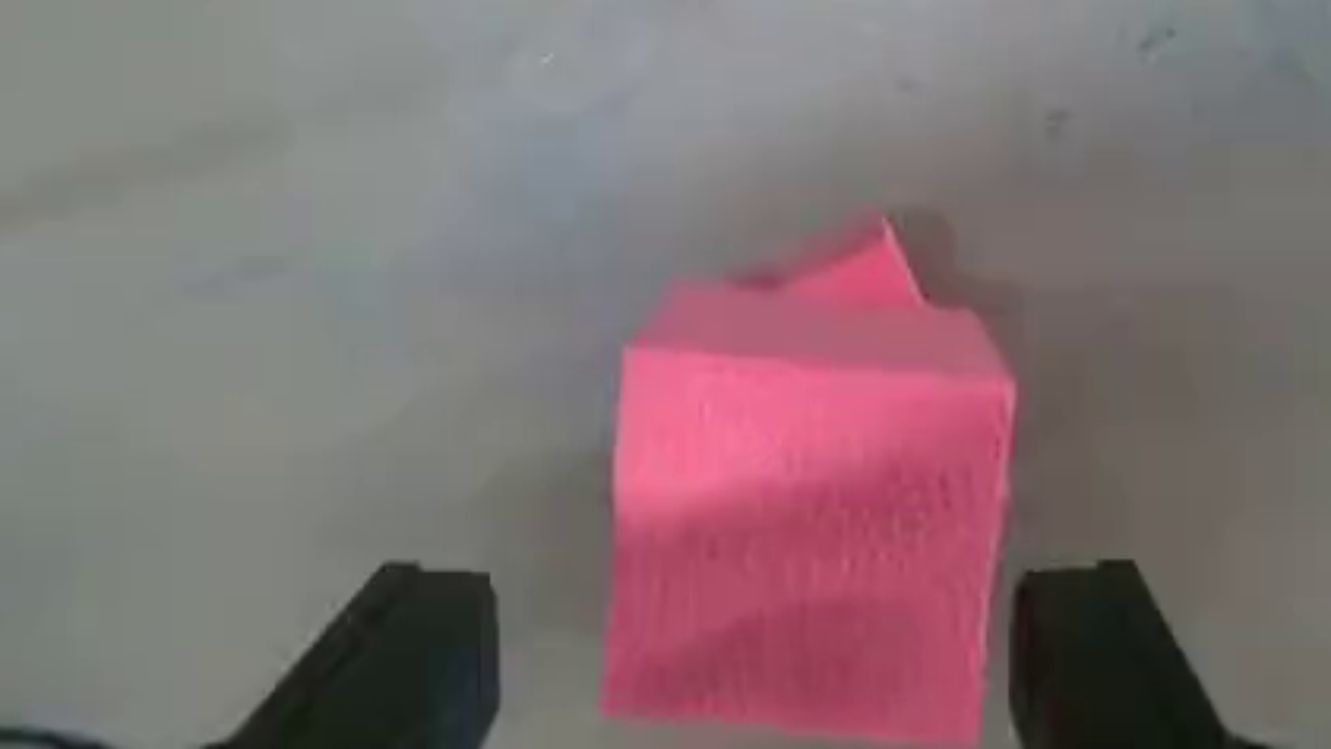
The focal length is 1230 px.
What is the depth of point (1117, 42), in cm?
29.8
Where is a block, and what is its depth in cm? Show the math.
Location: (814, 444)
Edge pixels: (614, 469), (1004, 505)
Span in the image = √((1004 − 614)² + (505 − 469)²) = 392 px
Physical span ≈ 5.8 cm
Depth = focal length × physical span / span in the image = 1230 × 5.8 / 392 = 18.2 cm
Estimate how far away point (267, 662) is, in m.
0.309
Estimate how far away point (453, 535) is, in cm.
30.6
